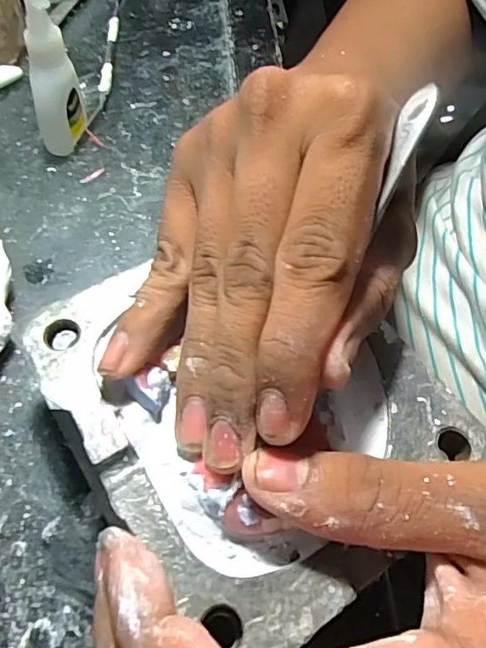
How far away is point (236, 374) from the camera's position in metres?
0.148

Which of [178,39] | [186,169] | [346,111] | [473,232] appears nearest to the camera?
[346,111]

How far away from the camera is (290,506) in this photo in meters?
0.141

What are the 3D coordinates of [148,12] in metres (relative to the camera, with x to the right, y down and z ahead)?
(-0.068, -0.225, 0.356)

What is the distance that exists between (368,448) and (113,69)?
0.919 ft

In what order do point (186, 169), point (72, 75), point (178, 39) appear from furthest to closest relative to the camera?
1. point (178, 39)
2. point (72, 75)
3. point (186, 169)

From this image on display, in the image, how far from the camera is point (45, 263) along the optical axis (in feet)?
0.792

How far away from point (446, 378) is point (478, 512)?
155 mm

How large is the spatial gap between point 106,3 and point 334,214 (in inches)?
12.85

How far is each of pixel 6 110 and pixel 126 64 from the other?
0.084m

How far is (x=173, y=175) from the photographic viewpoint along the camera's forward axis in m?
0.175

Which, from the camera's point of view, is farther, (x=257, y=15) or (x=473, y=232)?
(x=257, y=15)

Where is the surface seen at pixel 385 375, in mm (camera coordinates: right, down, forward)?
(49, 17, 182)

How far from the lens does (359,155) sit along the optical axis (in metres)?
0.142

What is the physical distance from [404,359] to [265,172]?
84 millimetres

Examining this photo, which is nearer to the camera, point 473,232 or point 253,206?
point 253,206

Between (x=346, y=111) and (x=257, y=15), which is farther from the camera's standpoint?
(x=257, y=15)

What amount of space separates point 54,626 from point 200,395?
3.44 inches

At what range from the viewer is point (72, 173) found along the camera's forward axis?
27.1cm

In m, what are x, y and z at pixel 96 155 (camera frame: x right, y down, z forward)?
(-0.081, -0.093, 0.279)

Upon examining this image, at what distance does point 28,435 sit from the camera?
201 mm

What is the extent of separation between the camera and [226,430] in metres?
0.150

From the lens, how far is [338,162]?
0.464 ft
